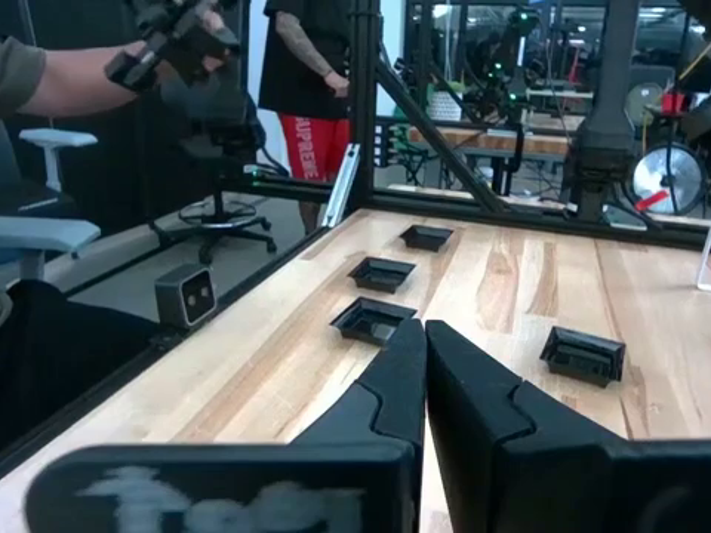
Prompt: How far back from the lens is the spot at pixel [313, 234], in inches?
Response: 28.1 in

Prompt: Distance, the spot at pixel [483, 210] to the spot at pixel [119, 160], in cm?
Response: 302.7 cm

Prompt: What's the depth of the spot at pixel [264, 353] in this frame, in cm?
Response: 41.7 cm

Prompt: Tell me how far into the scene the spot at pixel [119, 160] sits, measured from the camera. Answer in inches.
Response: 125.8 in

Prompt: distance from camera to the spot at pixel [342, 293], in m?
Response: 0.528 m

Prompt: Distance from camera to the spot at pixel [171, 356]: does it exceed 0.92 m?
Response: no

